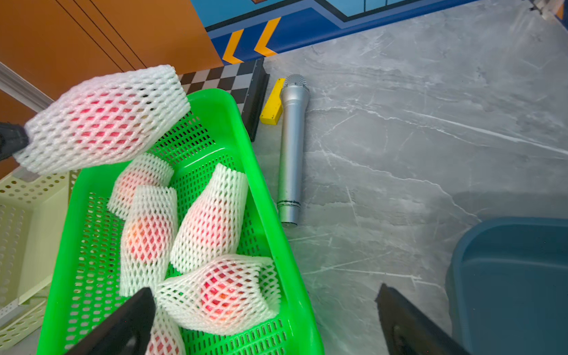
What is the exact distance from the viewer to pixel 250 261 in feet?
0.796

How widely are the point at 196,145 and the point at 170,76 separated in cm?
19.6

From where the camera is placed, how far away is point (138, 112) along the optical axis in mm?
176

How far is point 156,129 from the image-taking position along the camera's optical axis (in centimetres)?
18.6

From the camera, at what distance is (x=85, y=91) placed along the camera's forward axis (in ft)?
0.546

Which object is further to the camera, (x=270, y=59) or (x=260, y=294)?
(x=270, y=59)

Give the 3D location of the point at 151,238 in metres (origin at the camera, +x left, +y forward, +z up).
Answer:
(0.168, 0.280, -0.072)

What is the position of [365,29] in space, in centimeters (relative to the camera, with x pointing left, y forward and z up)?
(-16.3, 47.1, 28.2)

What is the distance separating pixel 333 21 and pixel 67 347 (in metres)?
0.603

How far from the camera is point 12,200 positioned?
43.5cm

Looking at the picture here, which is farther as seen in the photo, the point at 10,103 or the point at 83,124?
the point at 10,103

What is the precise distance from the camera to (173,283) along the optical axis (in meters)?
0.255

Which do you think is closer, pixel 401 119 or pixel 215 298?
pixel 215 298

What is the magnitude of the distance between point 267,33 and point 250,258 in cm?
43.8

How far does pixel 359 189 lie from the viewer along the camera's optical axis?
0.304m

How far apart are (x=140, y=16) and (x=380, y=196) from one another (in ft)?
1.851

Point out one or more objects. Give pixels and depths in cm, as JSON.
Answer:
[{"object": "silver microphone", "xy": [291, 154], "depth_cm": 32.1}, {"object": "blue-grey bin", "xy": [530, 288], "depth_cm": 21.7}, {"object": "yellow block", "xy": [272, 101], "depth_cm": 39.8}]

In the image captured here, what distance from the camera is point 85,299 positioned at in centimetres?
25.0
